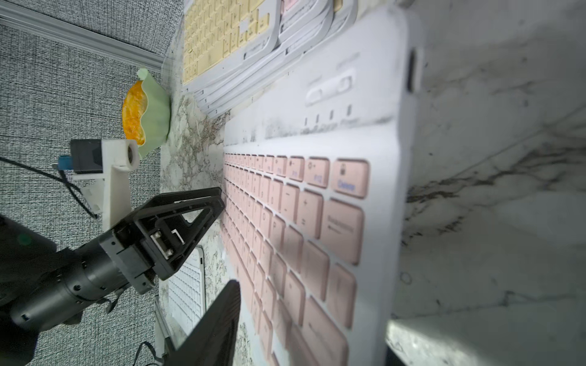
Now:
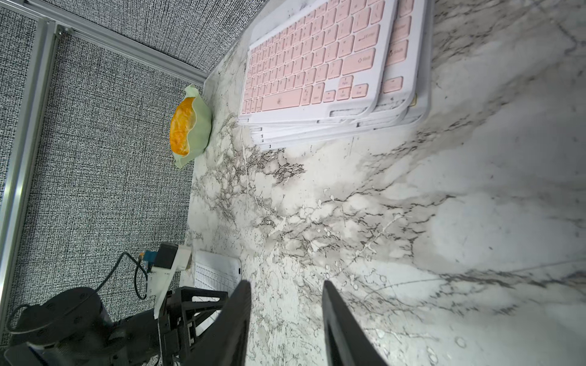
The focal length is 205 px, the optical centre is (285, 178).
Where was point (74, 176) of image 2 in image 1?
[21, 182]
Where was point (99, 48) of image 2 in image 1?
[32, 36]
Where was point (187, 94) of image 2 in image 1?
[140, 79]
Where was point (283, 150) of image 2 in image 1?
[229, 112]
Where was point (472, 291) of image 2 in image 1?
[414, 213]
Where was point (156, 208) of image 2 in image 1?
hidden
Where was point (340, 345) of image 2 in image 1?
on the gripper
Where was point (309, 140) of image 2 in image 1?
[248, 91]
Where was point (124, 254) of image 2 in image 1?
hidden
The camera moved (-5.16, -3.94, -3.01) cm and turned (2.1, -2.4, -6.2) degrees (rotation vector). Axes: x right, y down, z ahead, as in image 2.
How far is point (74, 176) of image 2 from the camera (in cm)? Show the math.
In image 1: (21, 182)
Lens distortion: small
Without the rotation = (21, 182) rotated by (-2.1, 2.4, 6.2) degrees = (44, 162)
Parallax in x = 44 - 74 = -30 px
Pixels from centre = 44 - 285 = -241 px
Depth = (focal length * move right - pixels from centre * move ahead) / parallax = (205 * (-5.16) - (-241) * (-3.01)) / (-30) = (-1057.8 - 725.41) / (-30) = -1783.21 / (-30) = 59.4 cm
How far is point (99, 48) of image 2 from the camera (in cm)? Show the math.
In image 1: (32, 36)
Lens distortion: small, but non-square pixels can throw off triangulation
Depth by eye ~ 62.0 cm
